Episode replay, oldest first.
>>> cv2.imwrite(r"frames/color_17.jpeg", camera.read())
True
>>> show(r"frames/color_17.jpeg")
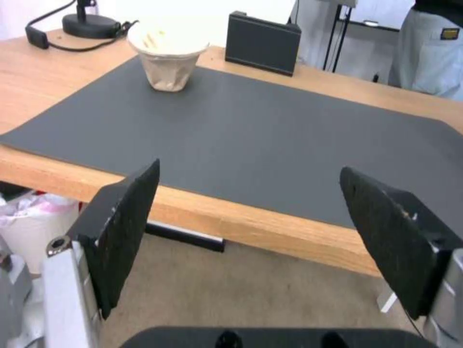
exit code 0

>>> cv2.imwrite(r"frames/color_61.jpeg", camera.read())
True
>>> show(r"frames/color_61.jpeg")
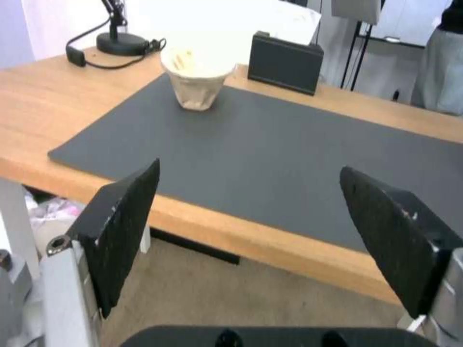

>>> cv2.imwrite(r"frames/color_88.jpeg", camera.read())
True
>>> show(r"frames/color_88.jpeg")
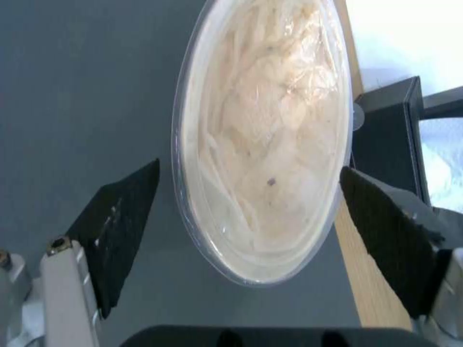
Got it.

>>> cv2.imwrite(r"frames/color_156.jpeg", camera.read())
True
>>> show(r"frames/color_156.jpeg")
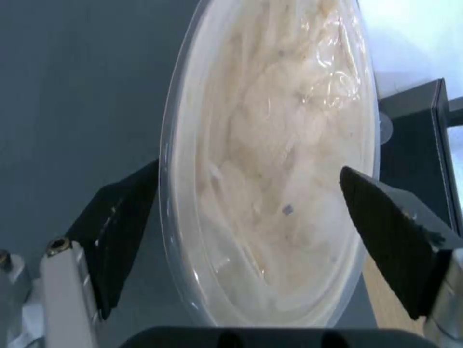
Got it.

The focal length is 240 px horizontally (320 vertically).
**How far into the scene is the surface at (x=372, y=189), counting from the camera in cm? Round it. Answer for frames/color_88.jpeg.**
Roughly 10 cm.

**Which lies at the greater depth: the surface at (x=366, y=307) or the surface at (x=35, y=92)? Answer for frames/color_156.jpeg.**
The surface at (x=366, y=307) is the farther one.

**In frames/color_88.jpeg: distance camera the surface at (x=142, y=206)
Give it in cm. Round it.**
I'd estimate 11 cm.

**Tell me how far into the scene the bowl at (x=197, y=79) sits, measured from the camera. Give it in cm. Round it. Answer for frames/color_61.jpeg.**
About 38 cm.

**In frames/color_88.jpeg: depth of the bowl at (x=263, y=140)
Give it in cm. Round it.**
That's 18 cm.

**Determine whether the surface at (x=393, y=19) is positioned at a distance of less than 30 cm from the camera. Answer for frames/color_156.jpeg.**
nope

